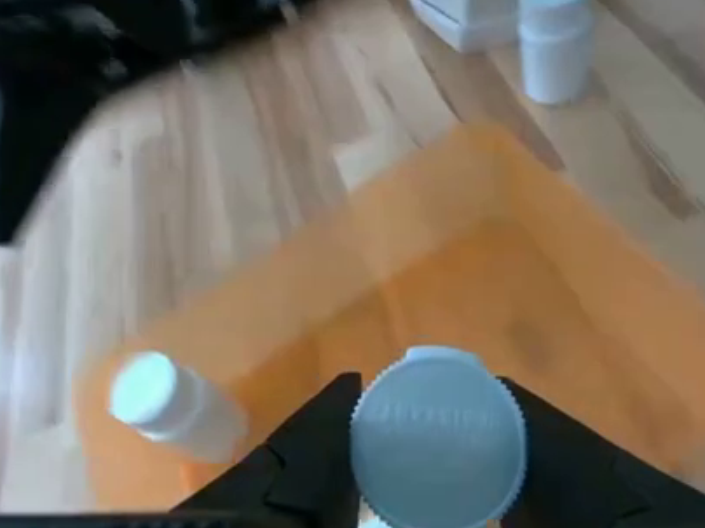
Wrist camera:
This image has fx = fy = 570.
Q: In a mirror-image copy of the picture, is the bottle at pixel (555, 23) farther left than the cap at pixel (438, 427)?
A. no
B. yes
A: B. yes
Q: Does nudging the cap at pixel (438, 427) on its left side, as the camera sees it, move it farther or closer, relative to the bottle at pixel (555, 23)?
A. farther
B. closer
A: B. closer
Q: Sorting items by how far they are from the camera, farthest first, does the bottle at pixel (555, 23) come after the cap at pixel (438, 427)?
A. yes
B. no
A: B. no
